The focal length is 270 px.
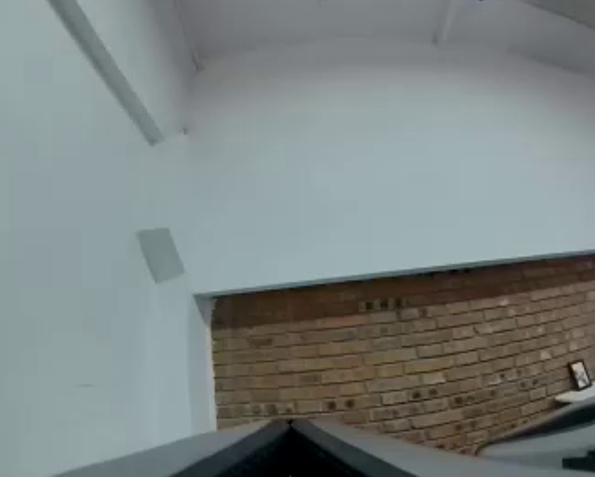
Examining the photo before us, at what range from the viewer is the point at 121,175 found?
0.95m

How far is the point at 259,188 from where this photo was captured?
4.195 feet

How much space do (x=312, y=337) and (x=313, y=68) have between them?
1.63m

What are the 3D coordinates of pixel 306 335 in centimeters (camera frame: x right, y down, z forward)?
(4.2, 42.5, 113.4)

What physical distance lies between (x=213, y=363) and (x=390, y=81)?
186.5 centimetres

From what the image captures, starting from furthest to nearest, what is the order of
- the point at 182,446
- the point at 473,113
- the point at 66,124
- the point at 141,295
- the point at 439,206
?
the point at 473,113, the point at 439,206, the point at 141,295, the point at 66,124, the point at 182,446

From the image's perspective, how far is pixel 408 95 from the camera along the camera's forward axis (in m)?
1.50

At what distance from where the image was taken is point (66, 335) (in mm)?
548

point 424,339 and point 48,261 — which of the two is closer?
point 48,261

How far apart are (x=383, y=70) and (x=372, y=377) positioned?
178.8 centimetres

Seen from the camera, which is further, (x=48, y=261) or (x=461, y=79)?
(x=461, y=79)

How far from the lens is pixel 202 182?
1.32 meters

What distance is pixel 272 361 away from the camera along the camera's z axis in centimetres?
109.6

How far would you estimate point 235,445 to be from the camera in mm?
75

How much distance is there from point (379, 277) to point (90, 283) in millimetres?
1136

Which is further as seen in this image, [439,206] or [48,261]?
[439,206]

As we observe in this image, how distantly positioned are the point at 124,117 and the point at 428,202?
53.92 inches

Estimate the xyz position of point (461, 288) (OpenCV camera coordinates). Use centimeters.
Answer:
(77.0, 21.3, 115.5)

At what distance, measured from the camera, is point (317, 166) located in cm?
131.0

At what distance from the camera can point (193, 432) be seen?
0.81 meters

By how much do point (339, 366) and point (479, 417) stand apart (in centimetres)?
68.3

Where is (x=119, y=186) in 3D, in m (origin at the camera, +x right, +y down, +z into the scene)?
(-0.670, -0.217, 0.927)

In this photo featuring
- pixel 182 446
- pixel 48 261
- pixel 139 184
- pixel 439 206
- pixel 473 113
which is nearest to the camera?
pixel 182 446
